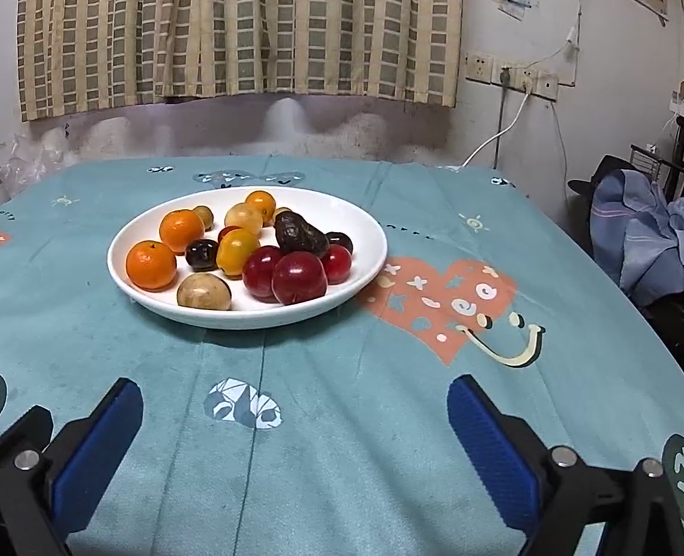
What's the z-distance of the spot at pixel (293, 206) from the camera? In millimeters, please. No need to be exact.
The spot at pixel (293, 206) lies at roughly 422 mm from the camera.
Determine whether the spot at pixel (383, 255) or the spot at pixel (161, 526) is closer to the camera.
Of the spot at pixel (383, 255) and the spot at pixel (161, 526), the camera is closer to the spot at pixel (161, 526).
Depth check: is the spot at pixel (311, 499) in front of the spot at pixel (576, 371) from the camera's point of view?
yes
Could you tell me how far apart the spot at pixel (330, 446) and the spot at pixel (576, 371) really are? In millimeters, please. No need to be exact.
The 3D distance between the spot at pixel (330, 446) and the spot at pixel (576, 371) comes to 197 mm.
